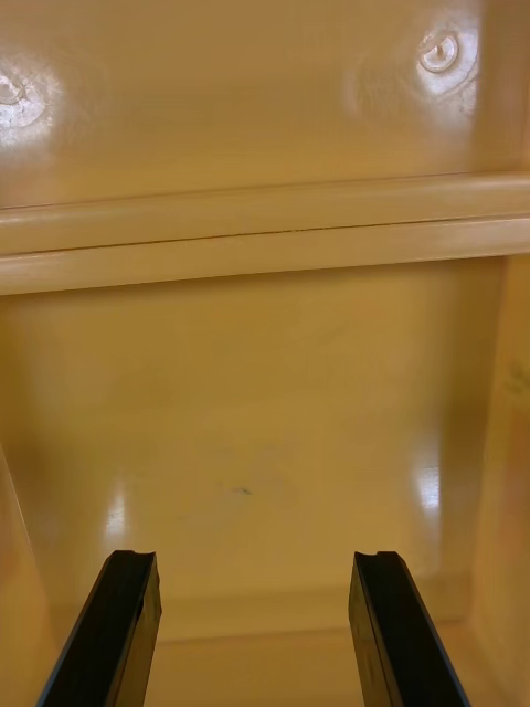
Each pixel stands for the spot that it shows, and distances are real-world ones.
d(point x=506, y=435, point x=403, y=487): 3 inches
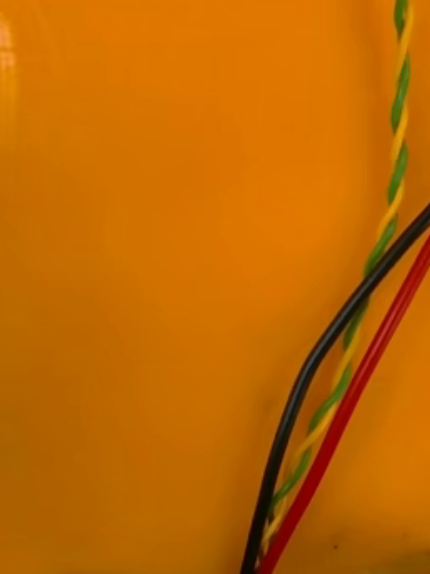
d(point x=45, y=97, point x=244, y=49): 1 inch
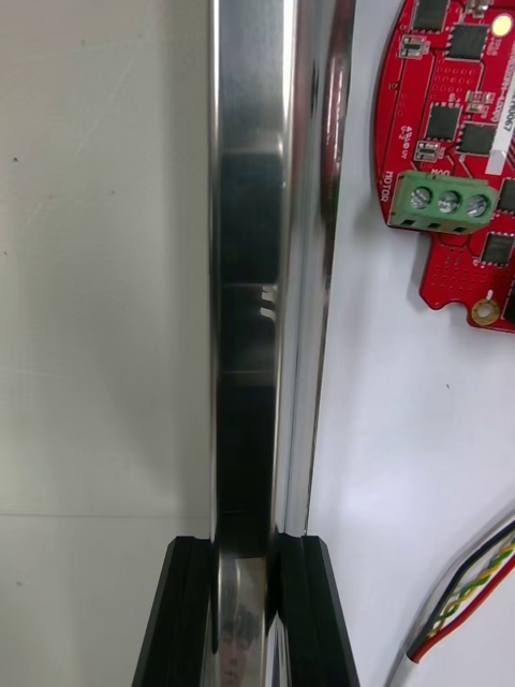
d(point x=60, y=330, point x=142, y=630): 4 inches
